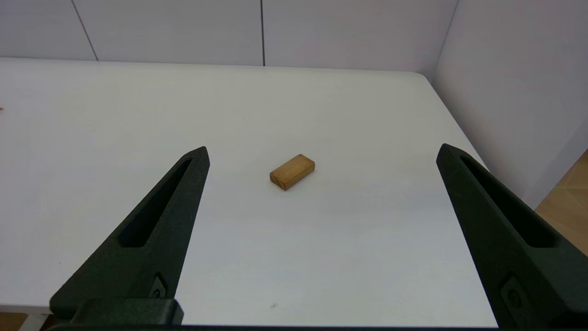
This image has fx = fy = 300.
Give the depth of the surface at column 308, row 80 relative to the camera. In millimeters, please.
Answer:
637 mm
How much distance separates the camera from the surface at column 344, row 68? In millimeters, please.
Answer:
681 mm
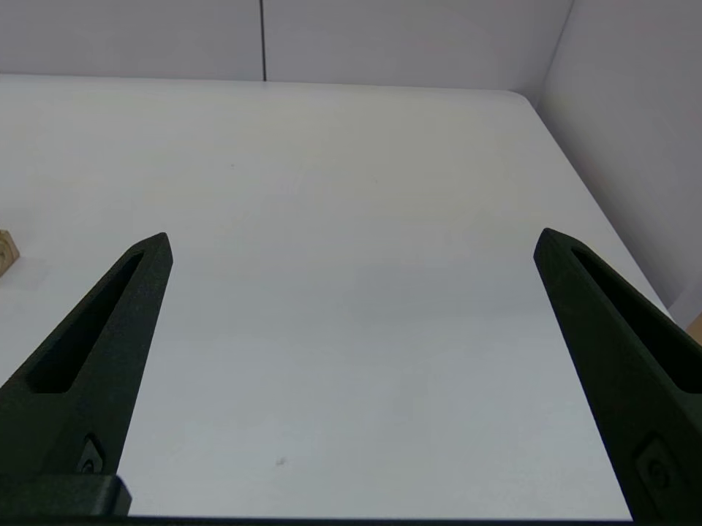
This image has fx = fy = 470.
Give the depth of the surface at column 302, row 252 relative to the camera. In millimeters, please.
Answer:
405 mm
How much distance separates the camera from the surface at column 54, row 216? In millimeters, please.
Answer:
417 mm
